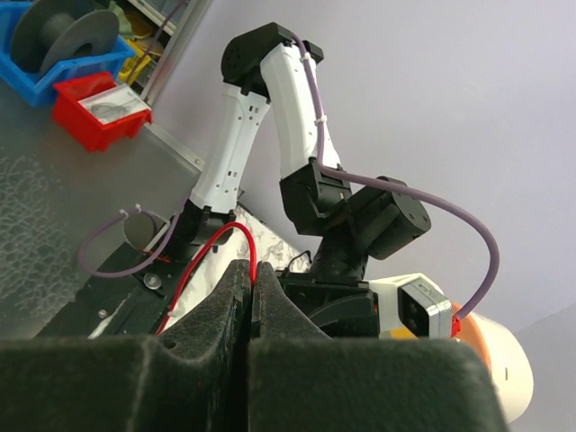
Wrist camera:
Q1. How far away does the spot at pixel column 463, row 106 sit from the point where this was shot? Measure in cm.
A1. About 75.1 centimetres

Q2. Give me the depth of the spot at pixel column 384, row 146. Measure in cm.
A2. About 82.4 centimetres

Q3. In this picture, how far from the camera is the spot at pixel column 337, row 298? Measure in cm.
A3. About 33.0 centimetres

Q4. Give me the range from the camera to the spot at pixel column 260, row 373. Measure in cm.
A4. About 3.2 centimetres

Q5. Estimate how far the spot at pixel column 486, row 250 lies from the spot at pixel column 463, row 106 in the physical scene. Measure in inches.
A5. About 13.5 inches

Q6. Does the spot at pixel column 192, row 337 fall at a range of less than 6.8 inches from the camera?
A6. Yes

